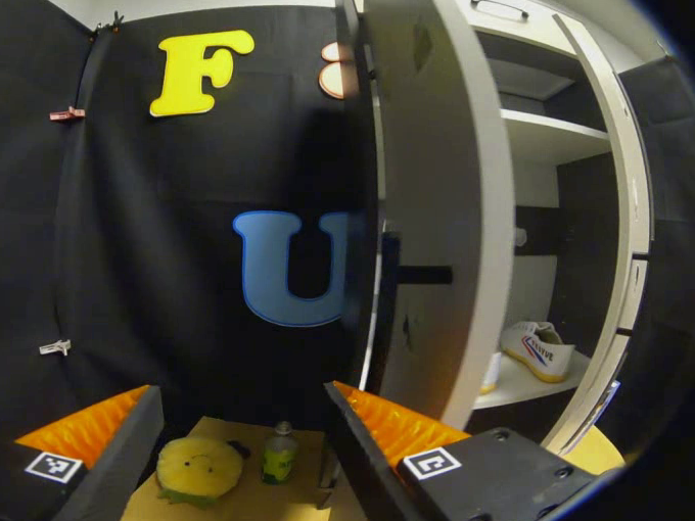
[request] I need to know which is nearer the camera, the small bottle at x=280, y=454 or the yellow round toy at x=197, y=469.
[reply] the yellow round toy
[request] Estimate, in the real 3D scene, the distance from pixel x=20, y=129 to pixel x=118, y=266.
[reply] 0.494 metres
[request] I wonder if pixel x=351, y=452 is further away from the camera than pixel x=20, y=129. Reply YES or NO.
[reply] NO
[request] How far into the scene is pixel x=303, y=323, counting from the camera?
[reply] 0.830 metres
